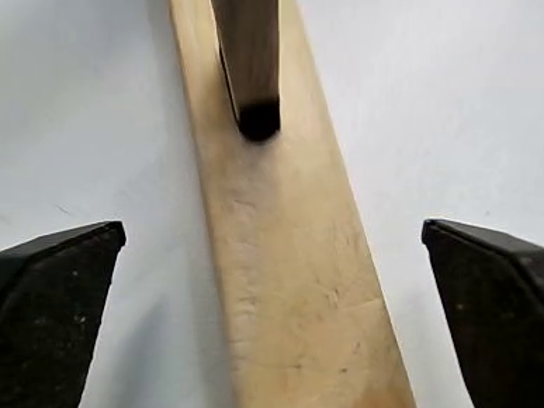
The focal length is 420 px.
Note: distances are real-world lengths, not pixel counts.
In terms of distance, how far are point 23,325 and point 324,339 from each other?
60mm

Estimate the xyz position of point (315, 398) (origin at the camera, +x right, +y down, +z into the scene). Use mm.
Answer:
(9, 41, 91)

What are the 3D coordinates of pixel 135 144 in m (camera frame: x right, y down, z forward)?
(-0.044, -0.019, 0.136)

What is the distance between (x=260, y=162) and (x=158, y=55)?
0.223ft

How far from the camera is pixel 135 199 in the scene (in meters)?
0.13

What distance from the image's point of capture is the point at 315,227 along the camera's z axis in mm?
103

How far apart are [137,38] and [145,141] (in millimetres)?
41

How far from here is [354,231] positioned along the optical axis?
10.4 centimetres

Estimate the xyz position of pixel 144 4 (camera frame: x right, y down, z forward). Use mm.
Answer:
(-47, -73, 154)

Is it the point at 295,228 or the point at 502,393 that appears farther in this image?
the point at 295,228

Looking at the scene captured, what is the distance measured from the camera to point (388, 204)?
127 mm

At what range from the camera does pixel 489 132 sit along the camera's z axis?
132mm

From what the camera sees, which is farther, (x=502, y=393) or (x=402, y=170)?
(x=402, y=170)

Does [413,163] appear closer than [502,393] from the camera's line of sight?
No

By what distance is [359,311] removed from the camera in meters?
0.10

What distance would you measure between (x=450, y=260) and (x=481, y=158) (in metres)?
0.06

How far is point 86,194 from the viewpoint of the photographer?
13.1 centimetres

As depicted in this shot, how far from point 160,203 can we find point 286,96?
0.164ft

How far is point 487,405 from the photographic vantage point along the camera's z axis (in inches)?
2.95

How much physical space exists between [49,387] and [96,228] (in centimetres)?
3.2

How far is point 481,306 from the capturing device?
7.5cm
